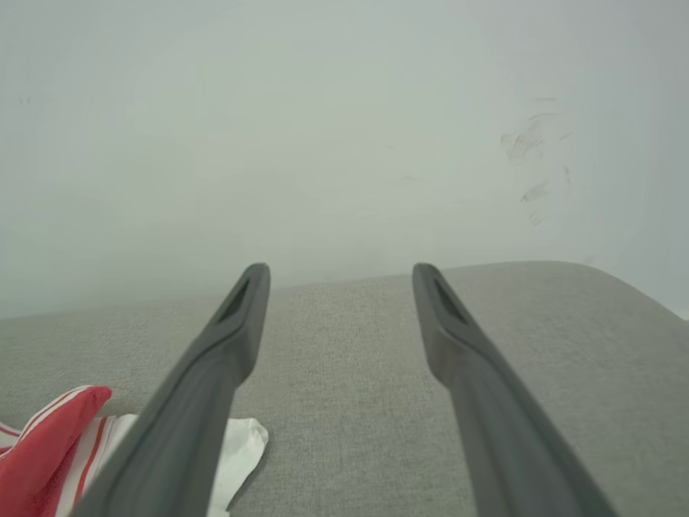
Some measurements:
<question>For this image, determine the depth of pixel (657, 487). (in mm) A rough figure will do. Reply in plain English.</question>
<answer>About 191 mm from the camera.</answer>
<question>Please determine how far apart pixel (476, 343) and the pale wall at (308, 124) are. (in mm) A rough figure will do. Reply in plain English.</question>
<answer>I'd say 503 mm.</answer>
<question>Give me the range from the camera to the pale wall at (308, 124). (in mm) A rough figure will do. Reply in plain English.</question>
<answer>About 526 mm from the camera.</answer>
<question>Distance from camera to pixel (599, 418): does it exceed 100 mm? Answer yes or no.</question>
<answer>Yes</answer>
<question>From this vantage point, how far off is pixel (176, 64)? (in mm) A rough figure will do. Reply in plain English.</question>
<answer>It's roughly 485 mm from the lens.</answer>
